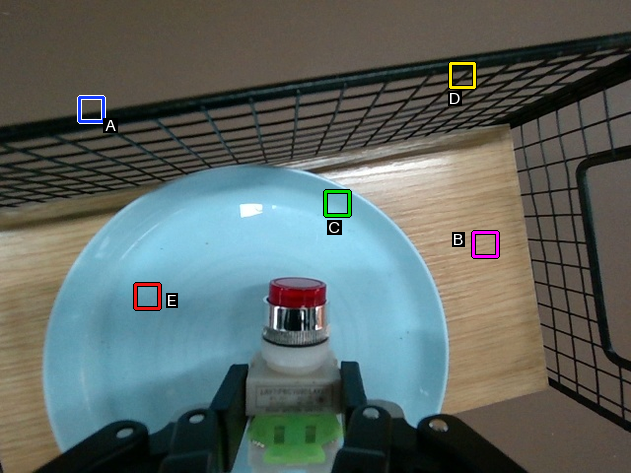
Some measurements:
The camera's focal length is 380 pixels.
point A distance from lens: 0.330 metres
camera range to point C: 0.186 metres
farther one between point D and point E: Point E
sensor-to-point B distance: 0.208 metres
